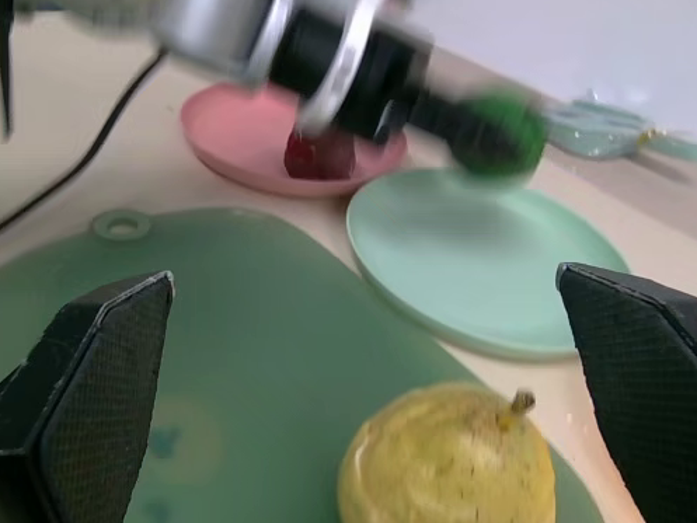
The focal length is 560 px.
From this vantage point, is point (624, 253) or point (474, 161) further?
point (624, 253)

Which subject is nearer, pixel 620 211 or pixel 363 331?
pixel 363 331

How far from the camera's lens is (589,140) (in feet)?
1.939

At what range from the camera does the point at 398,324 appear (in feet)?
1.043

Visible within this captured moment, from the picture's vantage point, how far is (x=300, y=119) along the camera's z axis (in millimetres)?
283

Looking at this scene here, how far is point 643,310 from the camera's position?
0.255ft

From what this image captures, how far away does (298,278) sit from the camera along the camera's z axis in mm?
334

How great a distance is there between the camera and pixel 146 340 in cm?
8.5

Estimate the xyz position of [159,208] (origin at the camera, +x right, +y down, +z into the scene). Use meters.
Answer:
(-0.127, -0.036, 0.365)

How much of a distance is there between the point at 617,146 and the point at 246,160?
405 mm

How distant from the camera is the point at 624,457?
83 mm

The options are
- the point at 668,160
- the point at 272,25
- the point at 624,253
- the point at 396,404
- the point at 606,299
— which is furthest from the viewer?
the point at 668,160

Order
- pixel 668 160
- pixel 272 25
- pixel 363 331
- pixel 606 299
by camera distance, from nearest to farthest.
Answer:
1. pixel 606 299
2. pixel 272 25
3. pixel 363 331
4. pixel 668 160

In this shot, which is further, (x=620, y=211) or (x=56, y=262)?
(x=620, y=211)

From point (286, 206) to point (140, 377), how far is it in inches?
12.66

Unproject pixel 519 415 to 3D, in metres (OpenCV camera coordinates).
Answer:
(0.051, 0.046, 0.168)

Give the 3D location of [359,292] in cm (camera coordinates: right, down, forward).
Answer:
(0.6, 1.8, 33.4)

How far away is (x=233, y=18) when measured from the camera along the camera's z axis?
0.243 metres

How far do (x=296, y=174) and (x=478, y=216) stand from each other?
0.465 ft

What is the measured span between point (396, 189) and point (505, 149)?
0.129 meters

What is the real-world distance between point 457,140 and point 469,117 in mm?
15

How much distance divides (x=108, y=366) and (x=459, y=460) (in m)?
0.124

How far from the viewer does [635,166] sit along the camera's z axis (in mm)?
583
